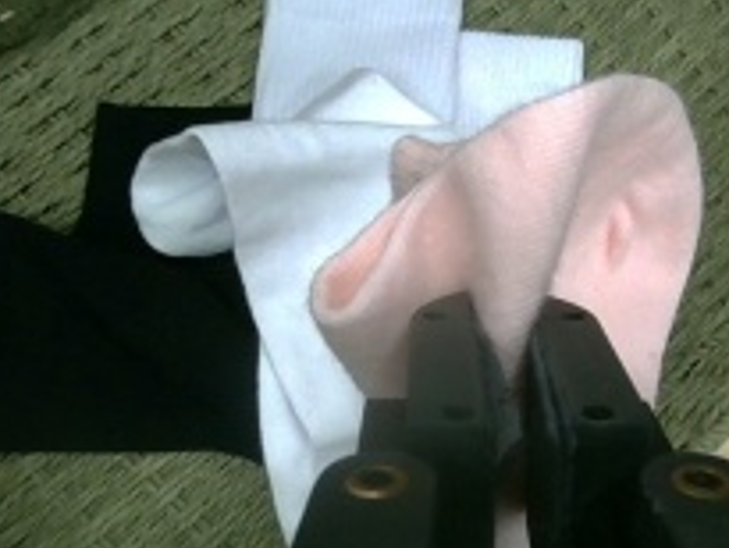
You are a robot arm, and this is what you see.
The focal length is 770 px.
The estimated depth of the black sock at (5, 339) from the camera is 10.0 inches.
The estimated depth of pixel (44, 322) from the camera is 9.9 inches.
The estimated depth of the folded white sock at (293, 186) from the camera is 9.1 inches.
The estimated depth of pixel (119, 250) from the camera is 10.3 inches.
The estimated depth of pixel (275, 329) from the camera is 9.2 inches.
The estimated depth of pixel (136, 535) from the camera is 10.3 inches.
